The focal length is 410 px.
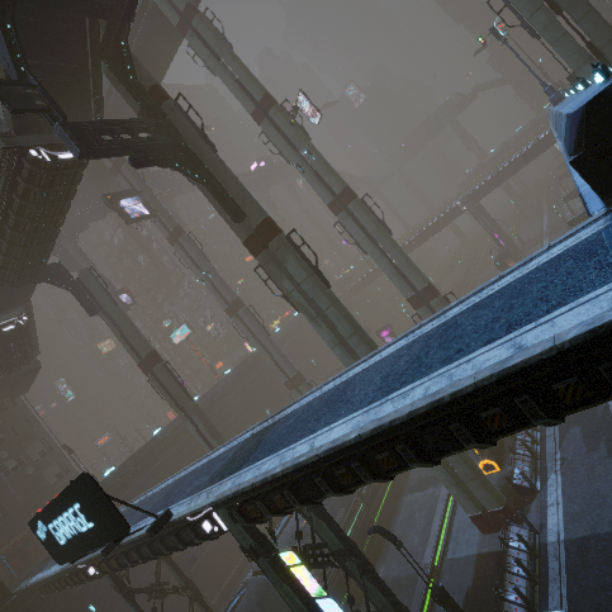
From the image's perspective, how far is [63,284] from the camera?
29.4 metres

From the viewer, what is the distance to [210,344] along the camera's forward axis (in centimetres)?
7543

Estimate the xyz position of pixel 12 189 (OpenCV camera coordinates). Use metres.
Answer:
(-15.53, -6.20, 20.64)

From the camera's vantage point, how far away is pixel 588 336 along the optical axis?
5.25 m

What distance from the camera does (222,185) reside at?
20.3 m

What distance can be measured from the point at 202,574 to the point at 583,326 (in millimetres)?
41461

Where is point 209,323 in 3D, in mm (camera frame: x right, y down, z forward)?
(-16736, 2846, 69904)

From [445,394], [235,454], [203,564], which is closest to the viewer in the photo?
[445,394]

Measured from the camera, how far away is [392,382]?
907 centimetres

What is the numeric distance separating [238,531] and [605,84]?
1654 centimetres

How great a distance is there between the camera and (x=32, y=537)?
39.5 metres

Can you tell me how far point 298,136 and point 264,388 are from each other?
107 feet

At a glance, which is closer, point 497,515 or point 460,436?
point 460,436

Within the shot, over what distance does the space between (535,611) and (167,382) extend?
2392 centimetres

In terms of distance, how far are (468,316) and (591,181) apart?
13.9 feet

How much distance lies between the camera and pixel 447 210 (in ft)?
193

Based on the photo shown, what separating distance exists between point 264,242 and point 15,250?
15545 mm

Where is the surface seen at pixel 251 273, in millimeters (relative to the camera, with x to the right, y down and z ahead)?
(-10507, -6525, 76925)

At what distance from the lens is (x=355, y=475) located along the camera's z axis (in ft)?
31.7

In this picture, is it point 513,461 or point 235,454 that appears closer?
point 235,454

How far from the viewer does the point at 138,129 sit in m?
18.2

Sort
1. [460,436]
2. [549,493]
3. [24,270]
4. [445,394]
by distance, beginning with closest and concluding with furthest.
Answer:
[445,394] → [460,436] → [549,493] → [24,270]

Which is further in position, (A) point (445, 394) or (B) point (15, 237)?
(B) point (15, 237)
